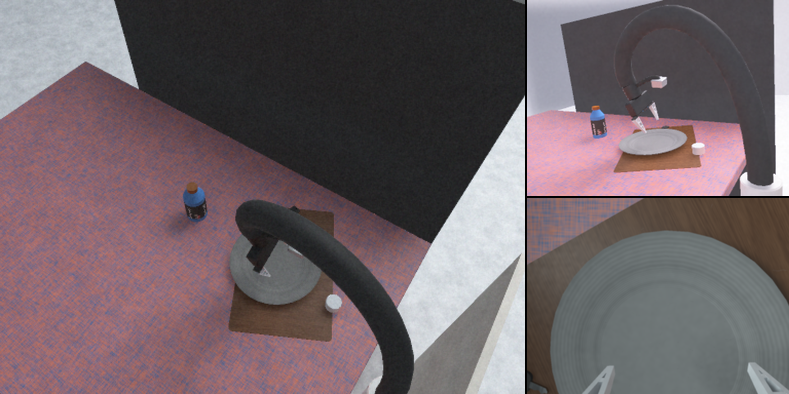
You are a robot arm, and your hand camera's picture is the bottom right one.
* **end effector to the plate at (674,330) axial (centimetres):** 7.5
